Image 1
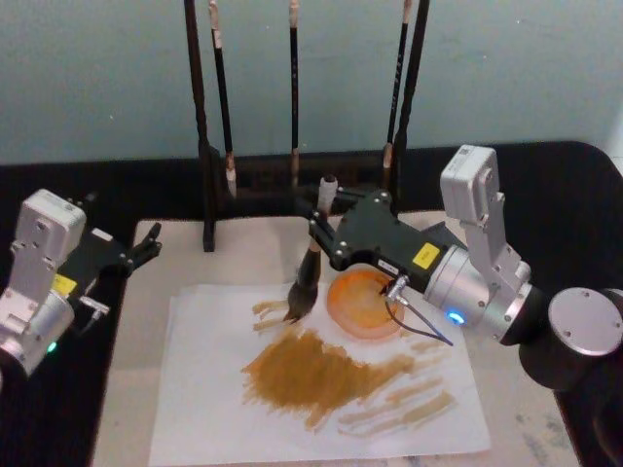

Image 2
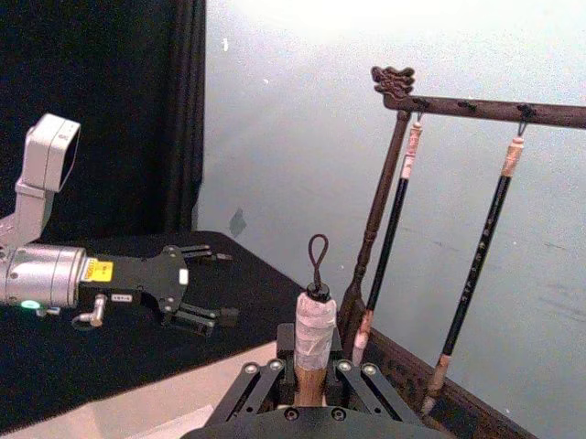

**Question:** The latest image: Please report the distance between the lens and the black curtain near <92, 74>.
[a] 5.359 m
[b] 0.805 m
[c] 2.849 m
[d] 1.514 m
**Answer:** b

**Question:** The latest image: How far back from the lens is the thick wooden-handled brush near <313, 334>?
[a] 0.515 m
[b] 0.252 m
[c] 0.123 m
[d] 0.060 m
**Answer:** c

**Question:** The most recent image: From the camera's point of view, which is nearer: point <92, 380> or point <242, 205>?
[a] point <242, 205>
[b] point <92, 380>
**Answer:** b

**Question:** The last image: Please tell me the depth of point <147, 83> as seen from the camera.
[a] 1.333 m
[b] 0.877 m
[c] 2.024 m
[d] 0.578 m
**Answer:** b

